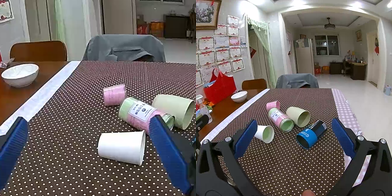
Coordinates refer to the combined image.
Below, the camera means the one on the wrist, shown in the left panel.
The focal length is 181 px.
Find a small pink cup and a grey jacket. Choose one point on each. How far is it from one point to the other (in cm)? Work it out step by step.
Small pink cup: pixel (115, 94), depth ≈ 51.6 cm
Grey jacket: pixel (124, 49), depth ≈ 110.5 cm
Gap in the image plane ≈ 25.5 cm
Depth gap = 110.5 - 51.6 = 58.9 cm
Total distance = sqrt(gap in the image plane^2 + depth gap^2) = sqrt(25.5^2 + 58.9^2) = 64.2 cm
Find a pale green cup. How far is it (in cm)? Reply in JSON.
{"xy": [174, 110], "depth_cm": 39.0}
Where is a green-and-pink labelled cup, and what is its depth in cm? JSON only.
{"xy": [140, 114], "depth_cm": 39.5}
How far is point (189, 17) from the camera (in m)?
4.023
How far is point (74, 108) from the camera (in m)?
0.541
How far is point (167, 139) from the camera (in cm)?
8.6
